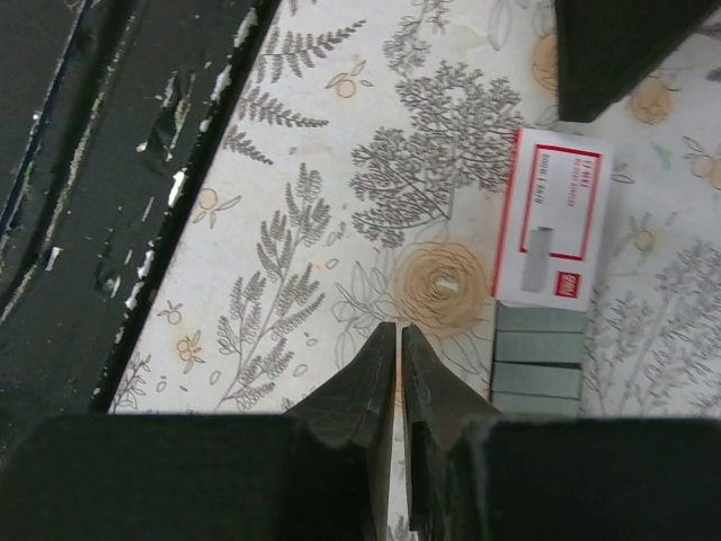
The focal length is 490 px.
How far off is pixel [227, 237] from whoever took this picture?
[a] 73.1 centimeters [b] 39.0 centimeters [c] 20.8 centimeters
[c] 20.8 centimeters
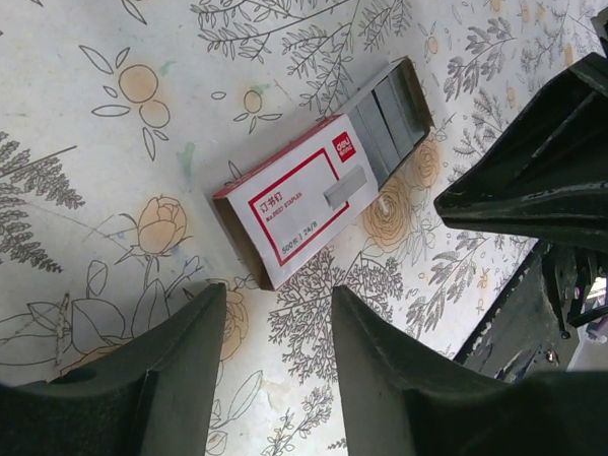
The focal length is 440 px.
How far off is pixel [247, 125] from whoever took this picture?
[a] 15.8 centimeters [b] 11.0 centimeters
[a] 15.8 centimeters
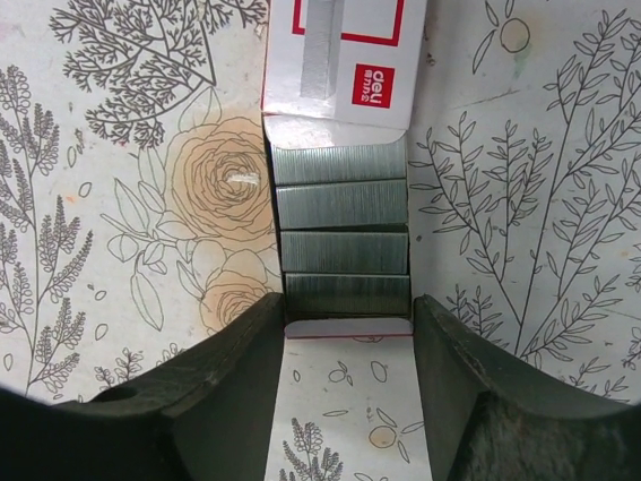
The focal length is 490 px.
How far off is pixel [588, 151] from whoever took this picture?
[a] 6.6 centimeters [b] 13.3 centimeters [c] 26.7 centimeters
[b] 13.3 centimeters
